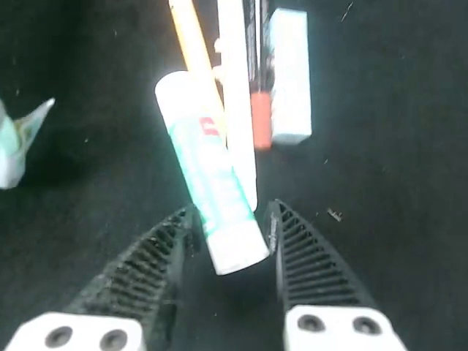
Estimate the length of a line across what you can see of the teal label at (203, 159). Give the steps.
Real size: about 4.3 cm
Edge pixels: (188, 118), (229, 226)
Size in pixels = sqrt((229 - 188)^2 + (226 - 118)^2) = 116 px
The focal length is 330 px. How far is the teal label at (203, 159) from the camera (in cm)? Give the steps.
Depth = focal length * real size / size in pixels = 330 * 4.3 / 116 = 12.2 cm
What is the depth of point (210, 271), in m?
0.149
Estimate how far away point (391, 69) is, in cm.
18.6
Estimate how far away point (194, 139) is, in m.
0.124
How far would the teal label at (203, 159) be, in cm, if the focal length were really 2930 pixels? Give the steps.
Depth = focal length * real size / size in pixels = 2930 * 4.3 / 116 = 108.6 cm
